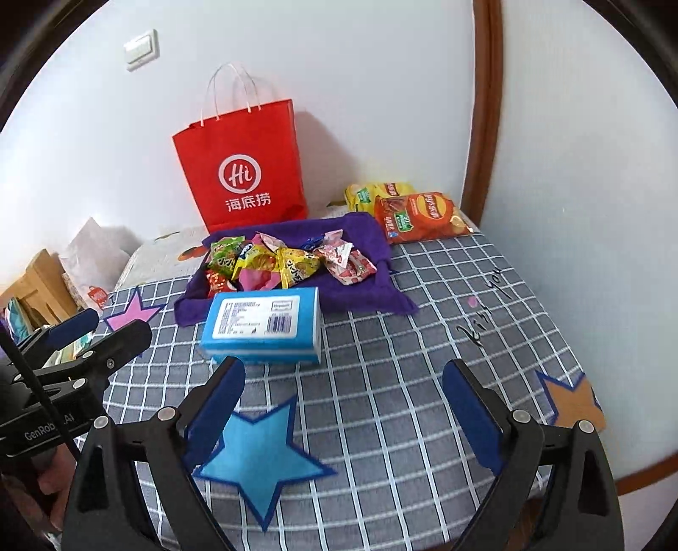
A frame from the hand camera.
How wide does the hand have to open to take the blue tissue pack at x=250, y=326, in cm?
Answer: 9.8
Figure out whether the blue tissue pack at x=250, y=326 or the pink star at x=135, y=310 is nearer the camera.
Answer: blue tissue pack
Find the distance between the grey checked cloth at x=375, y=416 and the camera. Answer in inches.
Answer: 11.1
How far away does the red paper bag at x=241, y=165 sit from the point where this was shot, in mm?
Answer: 425
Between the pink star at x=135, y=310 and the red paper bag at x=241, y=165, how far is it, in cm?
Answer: 36.8
